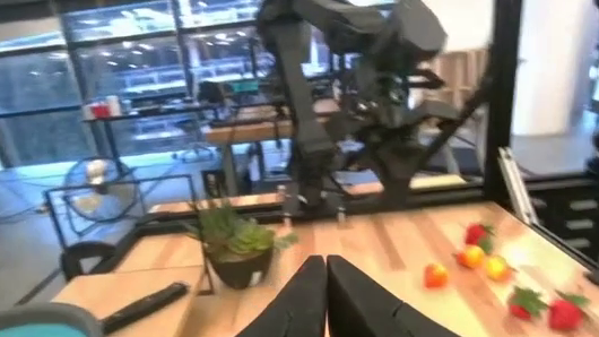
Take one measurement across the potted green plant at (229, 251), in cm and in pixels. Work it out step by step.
Real size: about 9.2 cm
Edges: (218, 274), (246, 218)
Size in the image = sqrt((246 - 218)^2 + (274 - 218)^2) = 63 px
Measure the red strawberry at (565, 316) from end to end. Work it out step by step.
Real size: about 3.9 cm
Edges: (562, 330), (571, 295)
Size in the image = sqrt((571 - 562)^2 + (330 - 295)^2) = 36 px
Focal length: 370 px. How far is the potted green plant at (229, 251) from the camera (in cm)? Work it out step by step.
Depth = focal length * real size / size in the image = 370 * 9.2 / 63 = 54.0 cm
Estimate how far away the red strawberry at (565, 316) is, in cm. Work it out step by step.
Depth = focal length * real size / size in the image = 370 * 3.9 / 36 = 40.1 cm
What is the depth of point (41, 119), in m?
4.361
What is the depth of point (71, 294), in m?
0.490
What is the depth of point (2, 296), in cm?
217.4
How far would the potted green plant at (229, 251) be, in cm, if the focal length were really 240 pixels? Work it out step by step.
Depth = focal length * real size / size in the image = 240 * 9.2 / 63 = 35.0 cm
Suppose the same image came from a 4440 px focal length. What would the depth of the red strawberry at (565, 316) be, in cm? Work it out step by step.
Depth = focal length * real size / size in the image = 4440 * 3.9 / 36 = 481.0 cm
